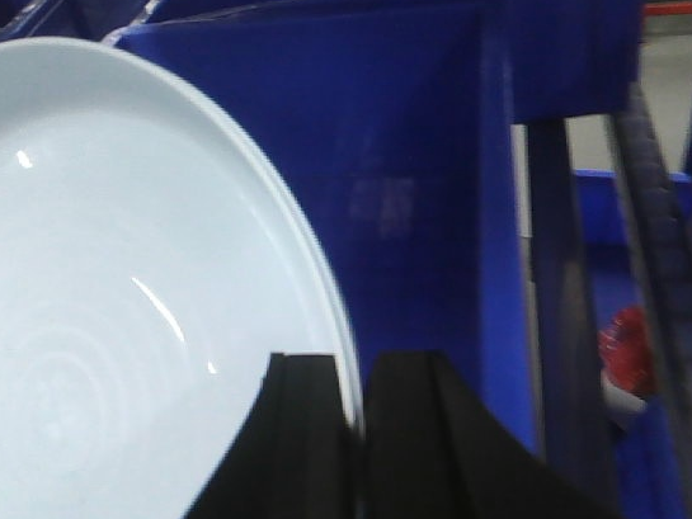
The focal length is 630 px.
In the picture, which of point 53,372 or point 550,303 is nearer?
point 53,372

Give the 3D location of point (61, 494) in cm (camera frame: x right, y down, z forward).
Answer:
(-7.5, 6.2, 17.2)

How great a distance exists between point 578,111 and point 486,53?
190 mm

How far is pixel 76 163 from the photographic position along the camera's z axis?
173mm

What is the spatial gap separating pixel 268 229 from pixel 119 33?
0.504 metres

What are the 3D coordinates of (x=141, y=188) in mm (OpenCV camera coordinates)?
(-54, -19, 167)

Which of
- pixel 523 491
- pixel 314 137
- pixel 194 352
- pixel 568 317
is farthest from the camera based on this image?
pixel 314 137

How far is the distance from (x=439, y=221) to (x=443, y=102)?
10.5 cm

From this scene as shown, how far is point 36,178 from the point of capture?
17.8 cm

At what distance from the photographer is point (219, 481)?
0.082m

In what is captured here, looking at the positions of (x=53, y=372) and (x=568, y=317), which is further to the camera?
(x=568, y=317)

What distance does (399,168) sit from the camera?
0.596 metres

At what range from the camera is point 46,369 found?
17.8cm

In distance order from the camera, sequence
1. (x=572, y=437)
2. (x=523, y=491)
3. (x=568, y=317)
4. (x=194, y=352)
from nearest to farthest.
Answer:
(x=523, y=491)
(x=194, y=352)
(x=572, y=437)
(x=568, y=317)

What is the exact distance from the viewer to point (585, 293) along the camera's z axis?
0.463 metres

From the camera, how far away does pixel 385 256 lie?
54.8cm

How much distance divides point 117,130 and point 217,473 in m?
0.112

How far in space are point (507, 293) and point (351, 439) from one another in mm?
207

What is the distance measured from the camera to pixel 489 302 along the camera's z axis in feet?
0.938

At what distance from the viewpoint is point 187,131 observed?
155 millimetres

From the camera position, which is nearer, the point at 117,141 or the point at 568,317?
the point at 117,141

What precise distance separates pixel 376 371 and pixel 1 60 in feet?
0.441

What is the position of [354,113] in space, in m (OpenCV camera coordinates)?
(0.008, -0.133, 0.564)
